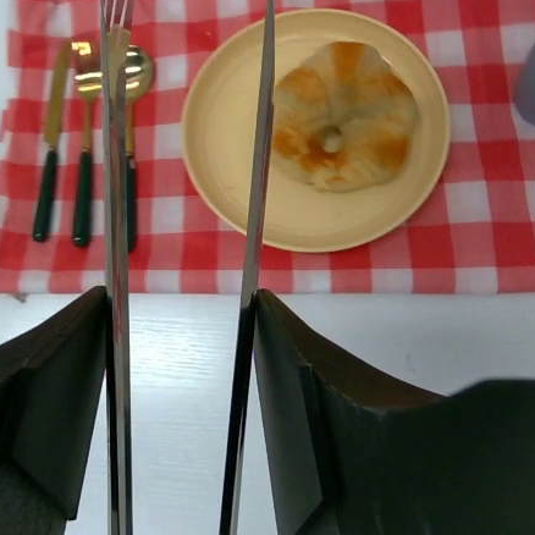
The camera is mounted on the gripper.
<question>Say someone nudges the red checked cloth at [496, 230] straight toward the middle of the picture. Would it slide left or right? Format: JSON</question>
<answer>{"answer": "left"}</answer>
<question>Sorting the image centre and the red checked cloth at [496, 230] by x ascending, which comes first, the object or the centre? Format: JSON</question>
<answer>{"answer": "the centre"}</answer>
